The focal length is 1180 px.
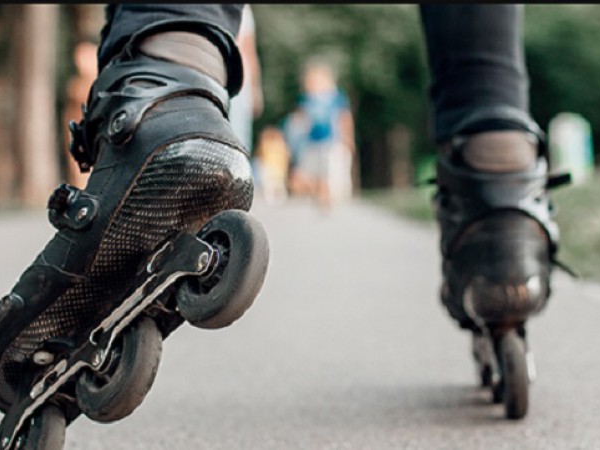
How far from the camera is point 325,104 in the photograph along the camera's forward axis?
14.7 meters

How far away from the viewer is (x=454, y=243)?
257 cm

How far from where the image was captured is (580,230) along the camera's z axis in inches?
298

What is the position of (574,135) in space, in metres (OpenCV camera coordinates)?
(4.27, -1.39, 18.40)

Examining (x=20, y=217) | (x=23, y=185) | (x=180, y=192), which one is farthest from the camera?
(x=23, y=185)

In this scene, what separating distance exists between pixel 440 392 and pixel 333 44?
30.1m

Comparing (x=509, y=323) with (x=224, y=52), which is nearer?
(x=224, y=52)

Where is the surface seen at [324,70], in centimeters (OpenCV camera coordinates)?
(32, -202, 1548)

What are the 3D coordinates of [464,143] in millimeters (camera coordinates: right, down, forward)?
(359, -178, 2578)

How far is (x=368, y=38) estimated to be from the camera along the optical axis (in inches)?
1315

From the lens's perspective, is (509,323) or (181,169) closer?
(181,169)

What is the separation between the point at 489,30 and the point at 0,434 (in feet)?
4.66

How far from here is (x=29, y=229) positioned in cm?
1158

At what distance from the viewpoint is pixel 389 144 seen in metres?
40.7

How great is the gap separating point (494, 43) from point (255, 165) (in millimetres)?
35004

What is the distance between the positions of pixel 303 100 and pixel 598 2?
1373cm

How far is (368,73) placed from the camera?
33.7 m

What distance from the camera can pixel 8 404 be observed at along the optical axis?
200 cm

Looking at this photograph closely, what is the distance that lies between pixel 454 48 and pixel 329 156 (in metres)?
12.6

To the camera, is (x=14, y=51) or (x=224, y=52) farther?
(x=14, y=51)

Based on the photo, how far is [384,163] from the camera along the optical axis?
41.4 meters

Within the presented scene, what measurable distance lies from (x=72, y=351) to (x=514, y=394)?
1016mm

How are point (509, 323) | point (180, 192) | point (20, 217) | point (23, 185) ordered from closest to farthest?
point (180, 192) → point (509, 323) → point (20, 217) → point (23, 185)
